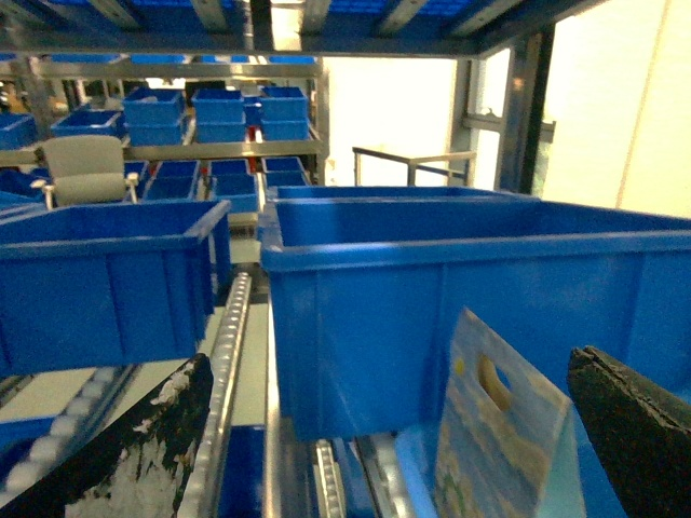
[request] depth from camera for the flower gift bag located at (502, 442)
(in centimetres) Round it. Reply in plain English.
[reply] 23 centimeters or so.
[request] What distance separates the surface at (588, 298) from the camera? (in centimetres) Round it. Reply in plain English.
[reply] 38 centimeters, roughly.
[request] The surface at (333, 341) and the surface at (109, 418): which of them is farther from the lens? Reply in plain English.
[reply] The surface at (109, 418) is further away.
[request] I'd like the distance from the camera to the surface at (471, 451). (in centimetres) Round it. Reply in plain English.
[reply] Maybe 26 centimeters.
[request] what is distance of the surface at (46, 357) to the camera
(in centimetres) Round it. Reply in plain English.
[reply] Close to 55 centimeters.
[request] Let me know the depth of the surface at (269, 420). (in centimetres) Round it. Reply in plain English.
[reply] It's about 40 centimeters away.
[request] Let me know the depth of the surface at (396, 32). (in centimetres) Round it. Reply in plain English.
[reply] 82 centimeters from the camera.
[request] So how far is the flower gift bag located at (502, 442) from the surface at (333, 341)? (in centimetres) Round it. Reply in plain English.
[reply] Straight line: 15 centimeters.
